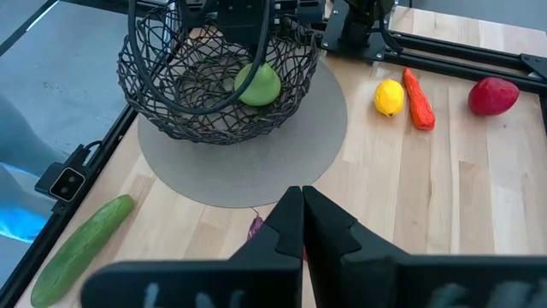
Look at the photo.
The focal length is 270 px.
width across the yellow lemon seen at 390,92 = 47 millimetres.
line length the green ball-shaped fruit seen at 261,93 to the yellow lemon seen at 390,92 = 224 millimetres.
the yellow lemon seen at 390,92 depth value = 471 millimetres.
